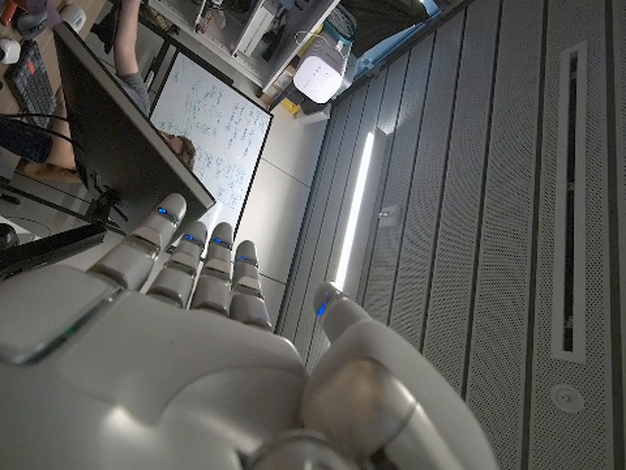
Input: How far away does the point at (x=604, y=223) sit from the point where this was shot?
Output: 4 feet.
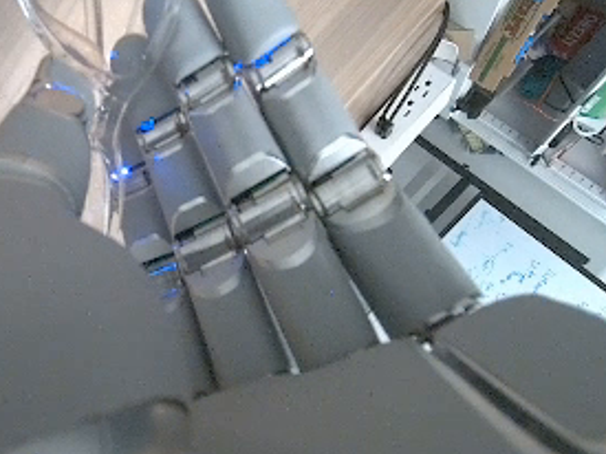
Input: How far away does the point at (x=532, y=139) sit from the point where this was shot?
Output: 8 feet.
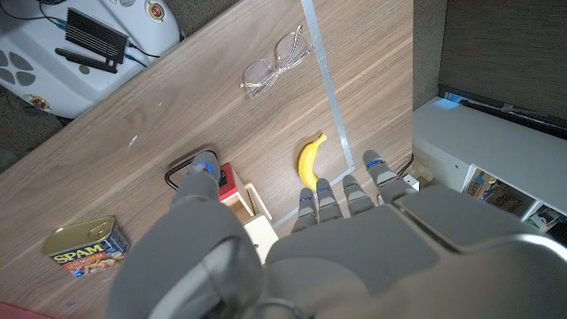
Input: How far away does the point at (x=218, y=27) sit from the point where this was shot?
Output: 1 foot.
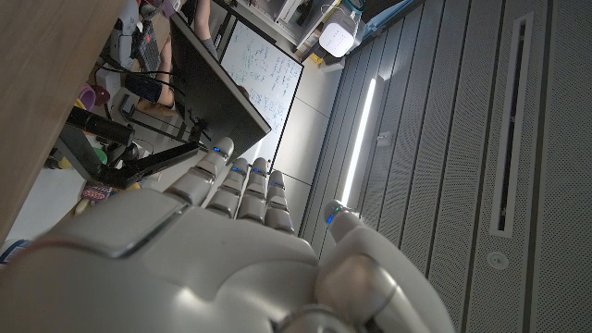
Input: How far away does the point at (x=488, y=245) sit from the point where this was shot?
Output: 3 feet.
